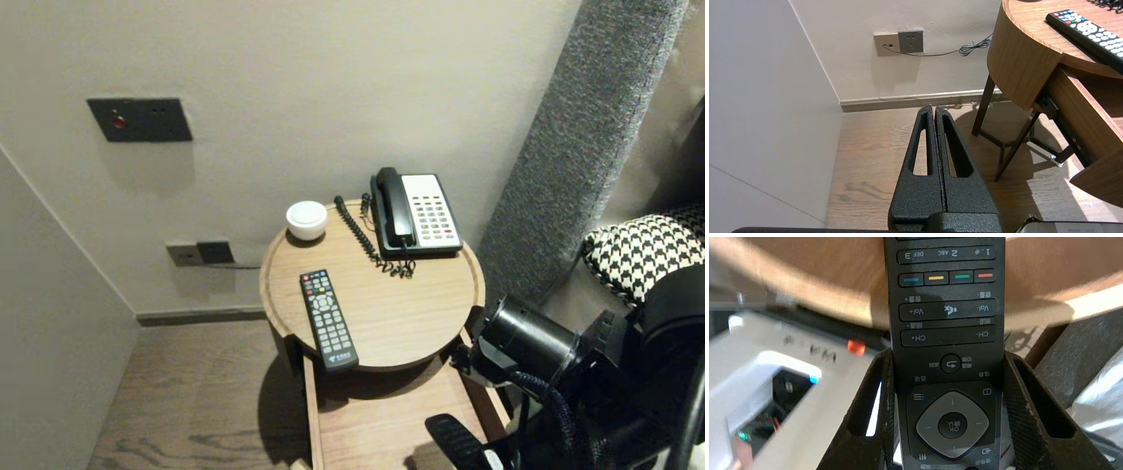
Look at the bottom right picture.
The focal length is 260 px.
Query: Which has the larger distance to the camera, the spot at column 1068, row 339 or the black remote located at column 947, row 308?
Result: The spot at column 1068, row 339.
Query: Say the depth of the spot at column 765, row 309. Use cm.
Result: ~31.4 cm.
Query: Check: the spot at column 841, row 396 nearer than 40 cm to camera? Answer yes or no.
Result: Yes.
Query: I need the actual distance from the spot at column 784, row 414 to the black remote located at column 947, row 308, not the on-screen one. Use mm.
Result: ~344 mm.
